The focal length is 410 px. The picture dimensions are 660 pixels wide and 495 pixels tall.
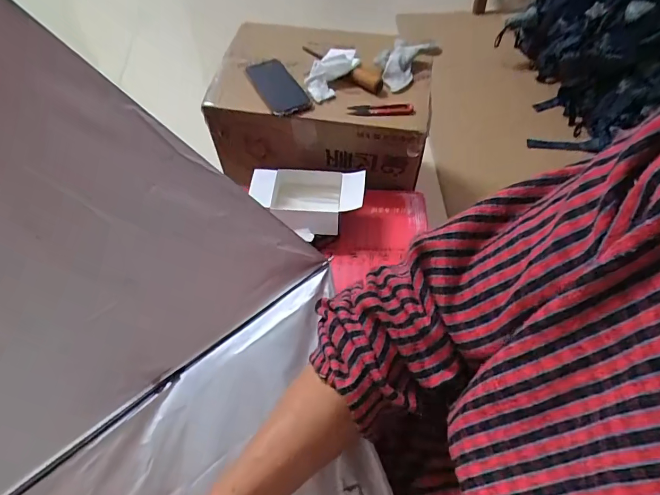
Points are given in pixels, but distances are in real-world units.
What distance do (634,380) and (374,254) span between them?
1.973 ft

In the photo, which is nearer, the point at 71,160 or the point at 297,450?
the point at 297,450

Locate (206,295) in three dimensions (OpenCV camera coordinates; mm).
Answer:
(-117, 46, 392)

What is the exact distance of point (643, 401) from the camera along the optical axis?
0.175 metres

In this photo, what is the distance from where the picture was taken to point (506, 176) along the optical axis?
1.454 metres

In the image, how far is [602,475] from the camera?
184mm

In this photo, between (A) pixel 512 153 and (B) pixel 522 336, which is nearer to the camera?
(B) pixel 522 336

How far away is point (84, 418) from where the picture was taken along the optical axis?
13.71 inches

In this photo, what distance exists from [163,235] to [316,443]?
0.715ft

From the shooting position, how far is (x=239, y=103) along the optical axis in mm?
739

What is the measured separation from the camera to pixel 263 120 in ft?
2.454

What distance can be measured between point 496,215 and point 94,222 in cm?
32.1

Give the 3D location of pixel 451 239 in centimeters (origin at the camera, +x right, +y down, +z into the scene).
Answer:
(8.3, -0.6, 28.0)

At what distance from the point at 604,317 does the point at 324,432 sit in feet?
0.661

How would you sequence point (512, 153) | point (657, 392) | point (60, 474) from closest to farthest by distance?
point (657, 392)
point (60, 474)
point (512, 153)

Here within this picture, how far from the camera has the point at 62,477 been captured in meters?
0.327

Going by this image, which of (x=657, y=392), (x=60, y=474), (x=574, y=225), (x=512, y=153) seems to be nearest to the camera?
(x=657, y=392)

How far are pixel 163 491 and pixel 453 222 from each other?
0.326 metres

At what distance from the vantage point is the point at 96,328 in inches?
14.09

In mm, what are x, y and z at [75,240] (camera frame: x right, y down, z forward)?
(-213, -6, 345)

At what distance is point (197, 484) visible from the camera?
0.357 metres

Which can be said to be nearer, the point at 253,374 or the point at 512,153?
the point at 253,374

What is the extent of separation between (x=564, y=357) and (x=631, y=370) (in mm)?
31
